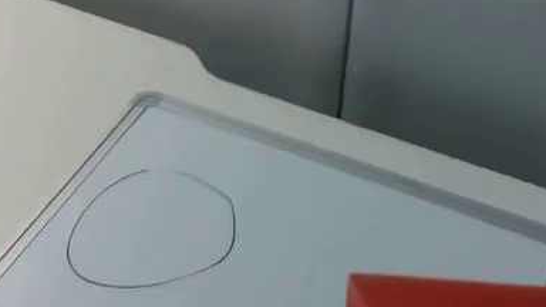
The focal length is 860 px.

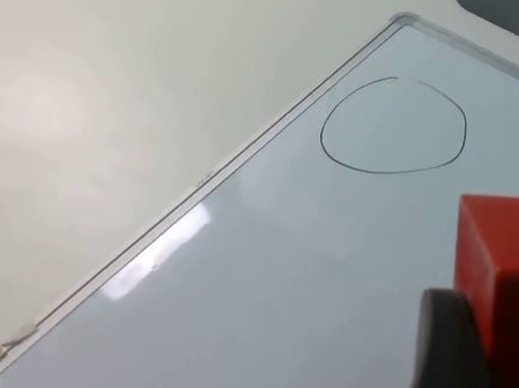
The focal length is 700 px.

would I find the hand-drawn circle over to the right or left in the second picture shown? Right
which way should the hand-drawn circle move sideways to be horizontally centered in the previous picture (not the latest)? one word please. Right
